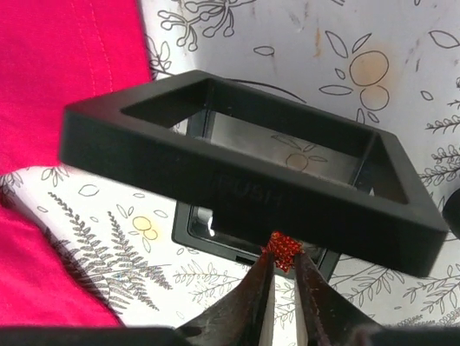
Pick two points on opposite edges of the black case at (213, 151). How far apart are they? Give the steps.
Physical span: about 6.9 cm
Edges: (72, 104), (447, 230)
Apparent span = sqrt((447 - 72)^2 + (230 - 104)^2) = 396 px
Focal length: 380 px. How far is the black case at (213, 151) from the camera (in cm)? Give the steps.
Depth = focal length * physical span / apparent span = 380 * 6.9 / 396 = 6.6 cm
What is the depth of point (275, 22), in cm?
12.1
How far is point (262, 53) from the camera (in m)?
0.13
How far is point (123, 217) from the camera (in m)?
0.17
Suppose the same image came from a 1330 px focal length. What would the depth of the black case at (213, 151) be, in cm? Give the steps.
Depth = focal length * physical span / apparent span = 1330 * 6.9 / 396 = 23.2 cm
